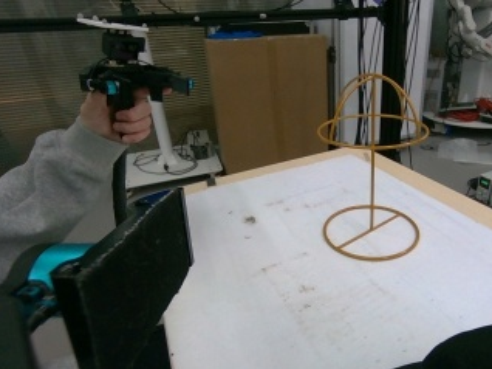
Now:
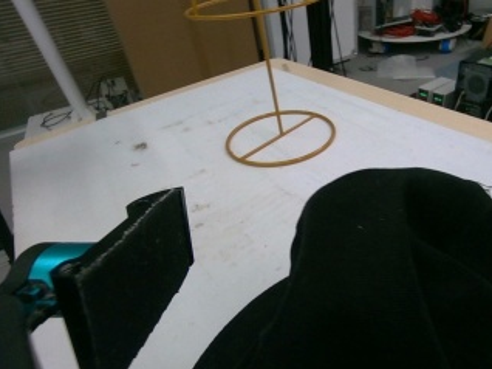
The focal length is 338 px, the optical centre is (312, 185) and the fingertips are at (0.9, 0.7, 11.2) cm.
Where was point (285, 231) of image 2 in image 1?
[381, 326]
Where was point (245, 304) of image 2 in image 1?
out of view
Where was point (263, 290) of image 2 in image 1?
out of view
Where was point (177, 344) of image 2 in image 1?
out of view
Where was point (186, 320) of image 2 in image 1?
out of view
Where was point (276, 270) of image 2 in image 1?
[376, 362]
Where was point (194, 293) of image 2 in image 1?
out of view
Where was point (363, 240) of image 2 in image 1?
out of view
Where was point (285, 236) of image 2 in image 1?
[381, 331]
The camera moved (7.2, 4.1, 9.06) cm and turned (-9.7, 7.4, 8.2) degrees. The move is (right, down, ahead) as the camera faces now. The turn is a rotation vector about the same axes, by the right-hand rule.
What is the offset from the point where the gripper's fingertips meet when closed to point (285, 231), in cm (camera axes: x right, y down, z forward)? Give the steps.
In image 1: (381, 326)
Lens distortion: small
Without the rotation = (381, 326) rotated by (9.7, -7.4, -8.2) degrees = (348, 253)
Shift in x = 348 − 285 = 63 px
Pixels from centre = 348 − 312 = 36 px
Depth = (focal length × move right − pixels from centre × move ahead) ÷ shift = (338 × 7.2 − 36 × 9.06) ÷ 63 = (2433.6 − 326.16) ÷ 63 = 2107.44 ÷ 63 = 33.5 cm
Right of the camera = (x − centre x) × depth ÷ focal length = (285 − 312) × 33.5 ÷ 338 = -2.7 cm
Down from the camera = (y − centre y) × depth ÷ focal length = (231 − 185) × 33.5 ÷ 338 = 4.6 cm
From the fingertips = (right, down, depth) − fingertips = (-2.7, 4.6, 33.5) − (0.9, 0.7, 11.2) = (-3.6, 3.9, 22.3) cm
Between the fingers? no
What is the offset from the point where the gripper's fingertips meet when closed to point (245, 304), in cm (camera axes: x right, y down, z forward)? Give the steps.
In image 1: out of view, so can't triangulate
Depth ≈ 26.6 cm
Right of the camera = (x − centre x) × depth ÷ focal length = (245 − 312) × 26.6 ÷ 338 = -5.3 cm
Down from the camera = (y − centre y) × depth ÷ focal length = (304 − 185) × 26.6 ÷ 338 = 9.4 cm
From the fingertips = (right, down, depth) − fingertips = (-5.3, 9.4, 26.6) − (0.9, 0.7, 11.2) = (-6.2, 8.7, 15.4) cm
Between the fingers? no
